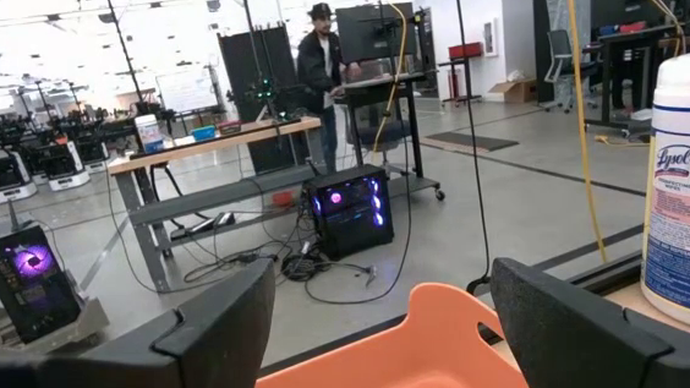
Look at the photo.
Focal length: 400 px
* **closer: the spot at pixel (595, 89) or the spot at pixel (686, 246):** The spot at pixel (686, 246)
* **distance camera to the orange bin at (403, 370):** 0.318 m
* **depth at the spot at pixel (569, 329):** 0.074 m
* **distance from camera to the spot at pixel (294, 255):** 2.069 m
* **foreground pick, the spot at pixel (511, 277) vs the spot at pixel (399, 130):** The spot at pixel (511, 277)
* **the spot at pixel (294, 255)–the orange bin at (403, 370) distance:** 1.788 m
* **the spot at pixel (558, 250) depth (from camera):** 1.759 m
